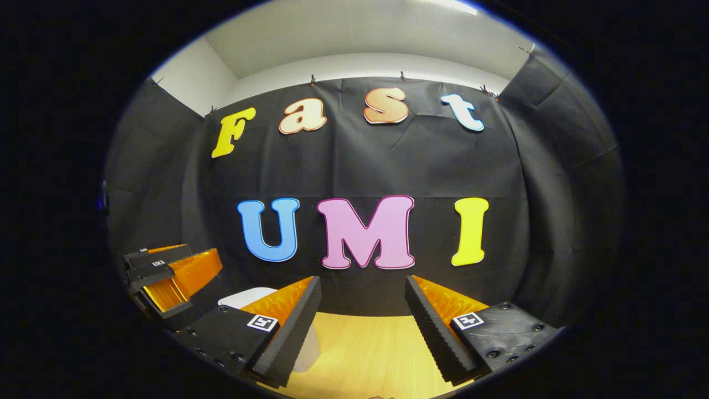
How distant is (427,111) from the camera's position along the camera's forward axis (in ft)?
2.184

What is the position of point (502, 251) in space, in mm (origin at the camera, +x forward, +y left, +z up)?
(549, -636, -230)

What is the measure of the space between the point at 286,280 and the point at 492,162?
3.607ft

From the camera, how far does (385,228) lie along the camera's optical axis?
61.7cm

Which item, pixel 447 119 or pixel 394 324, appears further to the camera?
pixel 447 119

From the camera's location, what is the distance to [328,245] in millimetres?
646

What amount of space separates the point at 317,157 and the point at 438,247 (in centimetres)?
62.4

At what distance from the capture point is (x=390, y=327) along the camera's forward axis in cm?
56.7

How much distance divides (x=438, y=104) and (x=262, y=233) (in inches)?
42.59

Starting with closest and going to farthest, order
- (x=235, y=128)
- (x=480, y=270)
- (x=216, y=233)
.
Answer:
(x=480, y=270) < (x=216, y=233) < (x=235, y=128)

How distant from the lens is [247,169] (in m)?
0.705

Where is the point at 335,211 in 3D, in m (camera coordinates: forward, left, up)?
(0.644, 0.082, -0.027)

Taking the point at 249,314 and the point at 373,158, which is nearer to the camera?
the point at 249,314

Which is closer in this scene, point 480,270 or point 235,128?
point 480,270

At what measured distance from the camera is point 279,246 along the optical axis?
0.674 meters

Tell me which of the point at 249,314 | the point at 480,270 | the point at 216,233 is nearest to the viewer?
the point at 249,314

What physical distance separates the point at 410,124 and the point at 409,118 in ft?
0.136

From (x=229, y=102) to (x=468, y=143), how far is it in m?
1.682

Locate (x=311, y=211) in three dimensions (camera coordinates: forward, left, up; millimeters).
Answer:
(662, 177, -31)

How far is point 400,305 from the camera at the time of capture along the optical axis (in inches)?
24.33

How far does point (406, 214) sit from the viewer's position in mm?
610

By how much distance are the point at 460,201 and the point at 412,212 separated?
0.197 m

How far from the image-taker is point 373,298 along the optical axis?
2.077 ft
